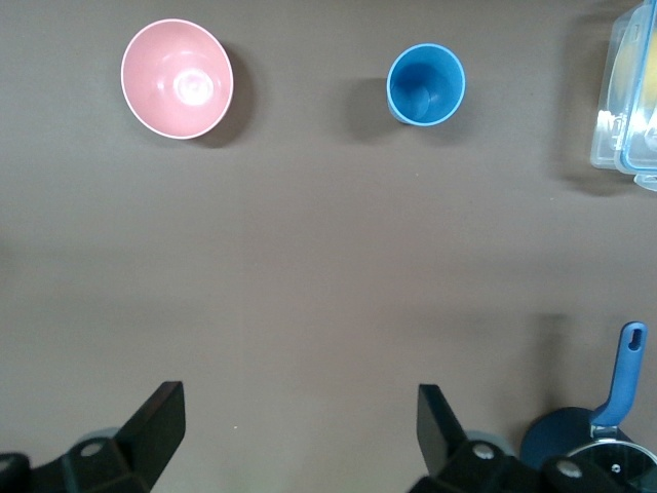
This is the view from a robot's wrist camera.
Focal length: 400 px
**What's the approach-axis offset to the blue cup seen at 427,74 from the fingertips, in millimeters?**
344 mm.

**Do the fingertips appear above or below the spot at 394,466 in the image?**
Above.

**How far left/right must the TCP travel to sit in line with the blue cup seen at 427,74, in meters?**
Right: 0.131 m.

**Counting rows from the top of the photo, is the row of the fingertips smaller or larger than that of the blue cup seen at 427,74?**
Larger.

